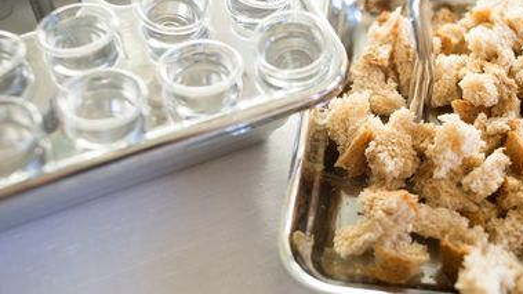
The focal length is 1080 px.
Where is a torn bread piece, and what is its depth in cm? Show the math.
Position in the image: (385, 235)
Edge pixels: (367, 189), (403, 282)
Apparent size = sqrt((403 - 367)^2 + (282 - 189)^2) = 100 px
Real size ≈ 4.0 cm
Distance from the camera = focal length * real size / apparent size = 1080 * 4.0 / 100 = 43.2 cm
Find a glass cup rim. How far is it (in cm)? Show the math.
Position in the image: (108, 120)
Edge pixels: (58, 105), (145, 95)
Apparent size = sqrt((145 - 58)^2 + (105 - 95)^2) = 88 px
Real size ≈ 3.4 cm
Distance from the camera = focal length * real size / apparent size = 1080 * 3.4 / 88 = 41.7 cm
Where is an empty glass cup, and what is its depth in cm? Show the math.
Position in the image: (104, 108)
Edge pixels: (60, 113), (144, 104)
Apparent size = sqrt((144 - 60)^2 + (113 - 104)^2) = 84 px
Real size ≈ 3.4 cm
Distance from the camera = focal length * real size / apparent size = 1080 * 3.4 / 84 = 43.7 cm
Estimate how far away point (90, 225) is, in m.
0.468
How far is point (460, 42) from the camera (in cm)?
52.1
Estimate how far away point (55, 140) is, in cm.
42.1
